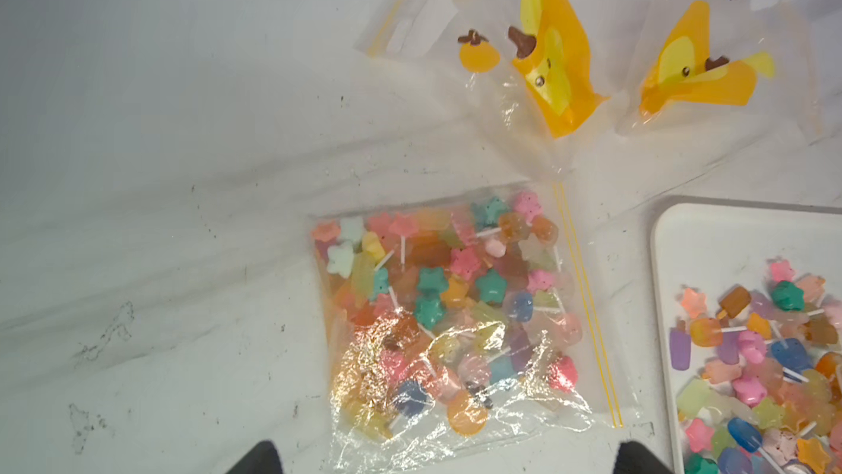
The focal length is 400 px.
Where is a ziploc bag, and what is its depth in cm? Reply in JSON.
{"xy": [462, 321], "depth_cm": 28.3}
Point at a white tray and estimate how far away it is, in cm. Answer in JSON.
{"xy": [711, 244], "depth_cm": 33.5}
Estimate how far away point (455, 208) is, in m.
0.31
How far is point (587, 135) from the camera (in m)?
0.35
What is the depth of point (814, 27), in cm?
41.8
